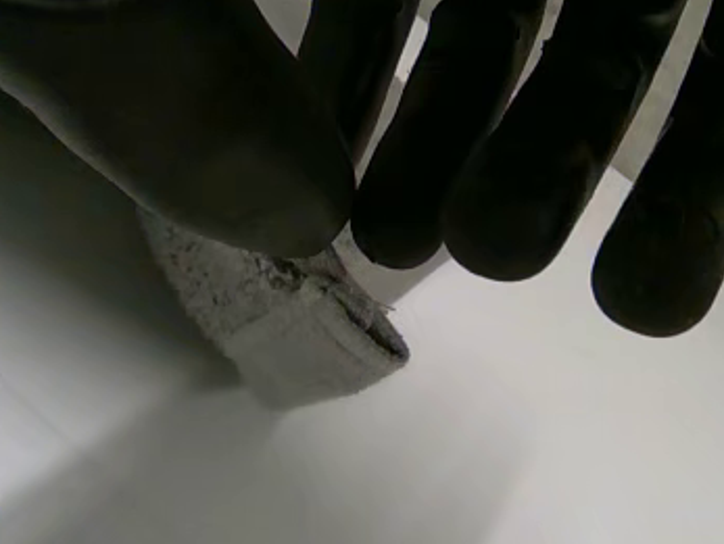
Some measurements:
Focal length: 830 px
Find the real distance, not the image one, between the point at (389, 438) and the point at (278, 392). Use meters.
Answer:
~0.037 m
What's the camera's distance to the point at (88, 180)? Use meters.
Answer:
~0.274 m
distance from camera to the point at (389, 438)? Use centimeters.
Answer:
~24.8 cm
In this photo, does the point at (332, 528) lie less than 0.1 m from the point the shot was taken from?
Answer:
No
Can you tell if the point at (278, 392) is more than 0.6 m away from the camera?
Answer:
No
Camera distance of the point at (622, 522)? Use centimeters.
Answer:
~27.5 cm
